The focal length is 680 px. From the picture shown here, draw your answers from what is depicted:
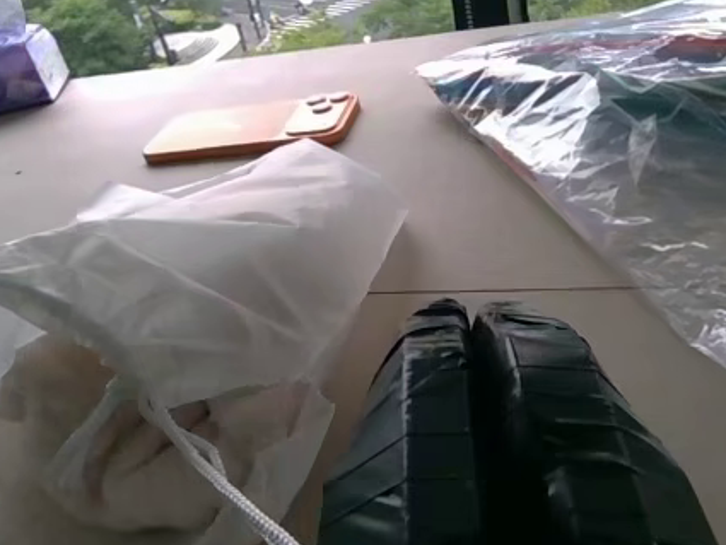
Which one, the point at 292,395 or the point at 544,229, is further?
the point at 544,229

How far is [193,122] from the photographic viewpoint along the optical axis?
50.6cm

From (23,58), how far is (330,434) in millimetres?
584

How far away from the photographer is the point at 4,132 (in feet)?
2.04

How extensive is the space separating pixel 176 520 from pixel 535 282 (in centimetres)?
15.8

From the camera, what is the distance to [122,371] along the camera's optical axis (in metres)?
0.16

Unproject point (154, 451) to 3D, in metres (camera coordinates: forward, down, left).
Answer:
(0.191, 0.050, 0.058)

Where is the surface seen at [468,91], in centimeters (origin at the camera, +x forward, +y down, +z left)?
(38.9, -10.6, -6.2)

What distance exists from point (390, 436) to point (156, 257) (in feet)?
0.42

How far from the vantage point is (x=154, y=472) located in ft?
0.63

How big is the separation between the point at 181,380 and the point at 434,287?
13.8cm

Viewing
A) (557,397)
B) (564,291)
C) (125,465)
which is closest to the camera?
(557,397)

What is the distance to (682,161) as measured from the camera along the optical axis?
0.28 meters

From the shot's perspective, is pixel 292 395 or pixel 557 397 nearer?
pixel 557 397

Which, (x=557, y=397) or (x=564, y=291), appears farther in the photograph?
(x=564, y=291)

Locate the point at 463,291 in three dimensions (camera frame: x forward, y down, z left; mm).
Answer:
(273, 8, -41)

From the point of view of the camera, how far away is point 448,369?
0.242 ft

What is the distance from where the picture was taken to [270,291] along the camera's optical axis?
194 mm

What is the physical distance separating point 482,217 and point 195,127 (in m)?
0.27

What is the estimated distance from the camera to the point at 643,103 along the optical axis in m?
0.30

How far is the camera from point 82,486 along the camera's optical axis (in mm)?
185

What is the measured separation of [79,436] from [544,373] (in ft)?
0.48

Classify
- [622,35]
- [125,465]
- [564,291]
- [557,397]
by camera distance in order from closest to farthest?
[557,397], [125,465], [564,291], [622,35]
